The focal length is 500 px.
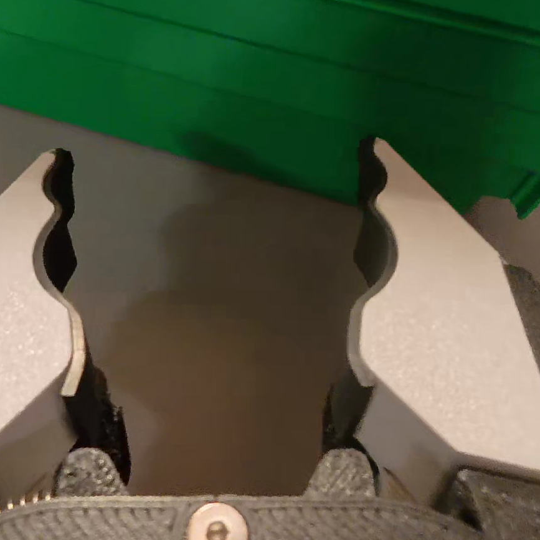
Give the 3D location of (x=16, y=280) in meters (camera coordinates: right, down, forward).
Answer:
(-0.044, 0.001, 0.083)

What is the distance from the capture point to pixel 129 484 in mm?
161

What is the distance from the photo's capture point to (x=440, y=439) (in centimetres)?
6.9

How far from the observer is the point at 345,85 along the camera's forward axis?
0.18m

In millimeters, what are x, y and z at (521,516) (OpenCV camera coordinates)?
(27, 26, 64)

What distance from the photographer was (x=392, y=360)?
7.8 centimetres

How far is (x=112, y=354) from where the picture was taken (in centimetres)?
18.0

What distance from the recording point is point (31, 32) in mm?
184

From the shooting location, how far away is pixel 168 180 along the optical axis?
22.7 centimetres

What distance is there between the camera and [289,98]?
0.610 ft

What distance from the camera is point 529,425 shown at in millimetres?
72
